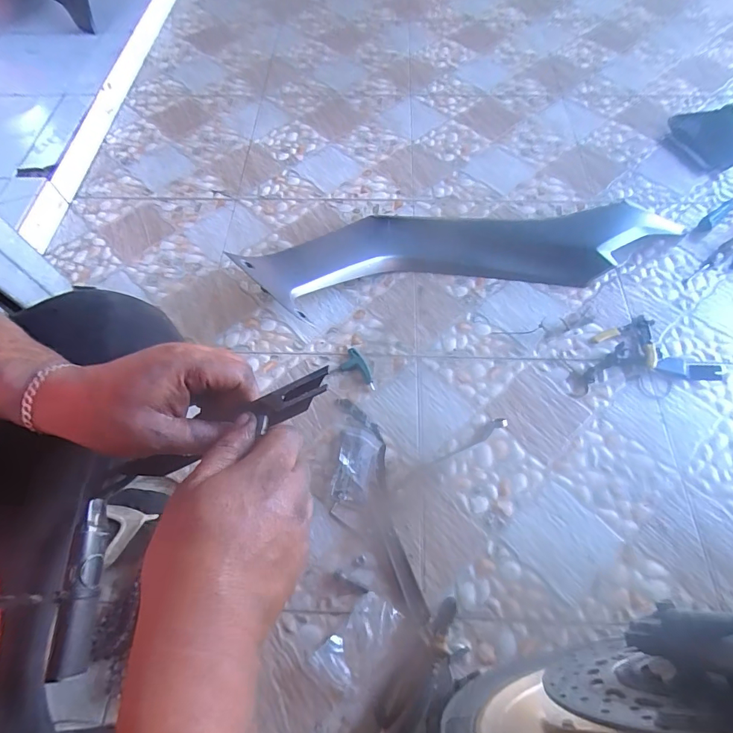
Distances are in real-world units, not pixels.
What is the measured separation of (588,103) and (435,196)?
54.2 centimetres

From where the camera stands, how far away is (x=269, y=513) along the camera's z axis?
0.734 feet

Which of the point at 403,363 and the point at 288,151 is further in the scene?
the point at 288,151

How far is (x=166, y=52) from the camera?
113.0cm

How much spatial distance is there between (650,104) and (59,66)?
1530 mm

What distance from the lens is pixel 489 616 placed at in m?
0.56

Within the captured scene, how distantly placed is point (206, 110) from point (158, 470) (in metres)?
1.05

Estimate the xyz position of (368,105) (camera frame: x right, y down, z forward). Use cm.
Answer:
(0.4, -66.9, 106.0)

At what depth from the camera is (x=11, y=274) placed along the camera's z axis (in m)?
0.64

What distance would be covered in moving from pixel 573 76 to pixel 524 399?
949 mm

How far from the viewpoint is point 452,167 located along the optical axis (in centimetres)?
95.0

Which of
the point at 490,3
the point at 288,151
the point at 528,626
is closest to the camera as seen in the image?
the point at 528,626

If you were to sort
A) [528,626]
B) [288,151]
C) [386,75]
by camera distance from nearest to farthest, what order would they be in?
[528,626], [288,151], [386,75]

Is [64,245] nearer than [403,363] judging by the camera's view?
No

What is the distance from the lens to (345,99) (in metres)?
1.07

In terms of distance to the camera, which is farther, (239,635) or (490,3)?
(490,3)

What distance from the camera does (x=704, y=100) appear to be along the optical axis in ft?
3.49

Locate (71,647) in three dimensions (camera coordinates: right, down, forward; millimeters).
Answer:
(-206, 196, 289)

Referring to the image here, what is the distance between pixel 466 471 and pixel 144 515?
475mm

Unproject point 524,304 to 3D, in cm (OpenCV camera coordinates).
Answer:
(30.1, -11.9, 79.0)

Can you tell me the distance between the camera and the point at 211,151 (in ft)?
3.25

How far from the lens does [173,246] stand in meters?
0.87
